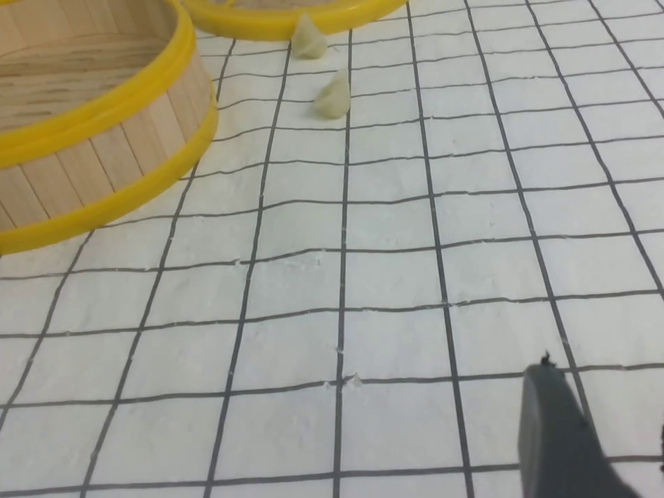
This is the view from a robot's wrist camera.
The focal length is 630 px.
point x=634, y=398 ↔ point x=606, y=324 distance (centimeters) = 3.7
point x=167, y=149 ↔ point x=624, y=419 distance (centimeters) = 28.0
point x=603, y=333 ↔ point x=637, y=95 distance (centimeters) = 19.7
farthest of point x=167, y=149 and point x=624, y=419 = point x=167, y=149
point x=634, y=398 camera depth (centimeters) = 23.4
